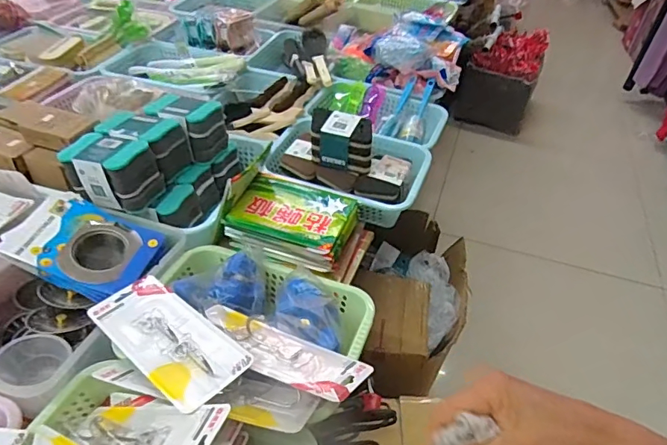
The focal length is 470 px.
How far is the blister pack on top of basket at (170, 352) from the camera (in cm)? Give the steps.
Edge pixels: (120, 289), (219, 393)
True size ≈ 16.8 cm
Apparent size = √((219 - 120)² + (393 - 289)²) = 144 px
Depth = focal length × true size / apparent size = 470 × 16.8 / 144 = 54.8 cm
